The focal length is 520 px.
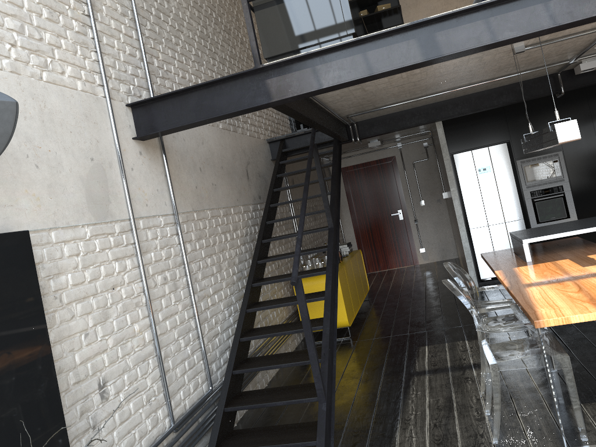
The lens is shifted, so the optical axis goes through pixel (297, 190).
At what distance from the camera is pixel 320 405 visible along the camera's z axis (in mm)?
3223

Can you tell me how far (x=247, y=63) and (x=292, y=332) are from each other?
384cm

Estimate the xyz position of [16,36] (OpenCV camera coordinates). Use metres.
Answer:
(-1.43, -0.78, 2.61)

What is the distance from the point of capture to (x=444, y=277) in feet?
27.2

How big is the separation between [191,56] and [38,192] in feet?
8.48

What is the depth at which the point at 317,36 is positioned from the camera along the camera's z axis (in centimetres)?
324

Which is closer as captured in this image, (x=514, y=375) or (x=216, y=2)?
(x=514, y=375)

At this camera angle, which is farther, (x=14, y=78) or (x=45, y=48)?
(x=45, y=48)

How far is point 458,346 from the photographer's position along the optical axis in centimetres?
483

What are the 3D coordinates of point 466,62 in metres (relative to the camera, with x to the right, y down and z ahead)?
(1.41, -1.07, 4.31)

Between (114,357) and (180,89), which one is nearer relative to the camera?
(114,357)

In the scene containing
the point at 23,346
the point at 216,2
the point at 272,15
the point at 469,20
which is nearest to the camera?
the point at 23,346

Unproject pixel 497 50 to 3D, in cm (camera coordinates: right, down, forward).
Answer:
(159, -111, 411)

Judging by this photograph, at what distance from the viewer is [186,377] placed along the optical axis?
3.49 metres

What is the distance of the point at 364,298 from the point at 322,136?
8.01 feet

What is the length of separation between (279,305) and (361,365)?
4.25ft

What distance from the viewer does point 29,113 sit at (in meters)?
2.58

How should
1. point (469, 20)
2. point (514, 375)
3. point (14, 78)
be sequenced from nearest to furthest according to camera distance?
point (14, 78) < point (469, 20) < point (514, 375)

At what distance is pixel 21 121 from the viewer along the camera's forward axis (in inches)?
98.9

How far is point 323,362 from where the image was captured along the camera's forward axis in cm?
349

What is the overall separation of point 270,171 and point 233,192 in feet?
4.72

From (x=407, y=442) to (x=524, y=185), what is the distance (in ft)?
15.6

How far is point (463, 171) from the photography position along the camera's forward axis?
7181mm
